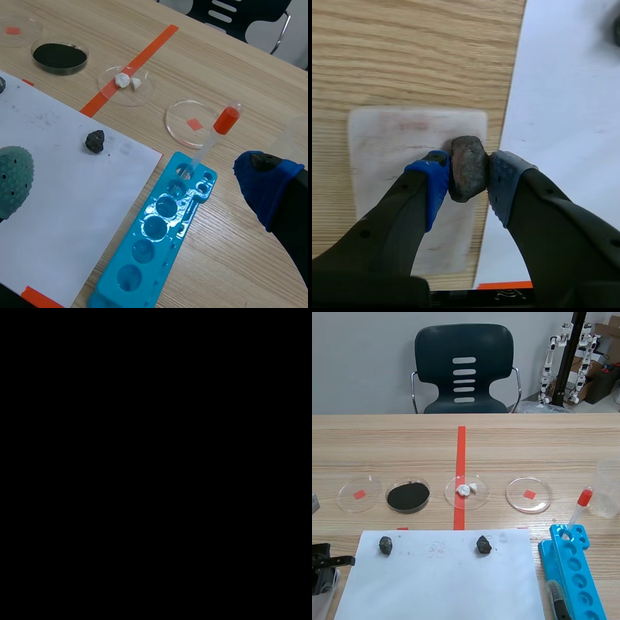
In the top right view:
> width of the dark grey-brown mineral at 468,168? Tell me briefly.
It's about 2.1 cm across.
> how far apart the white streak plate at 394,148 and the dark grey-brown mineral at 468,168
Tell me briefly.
I'd say 4.0 cm.
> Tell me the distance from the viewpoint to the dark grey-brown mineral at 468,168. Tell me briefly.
Somewhere near 13.2 cm.
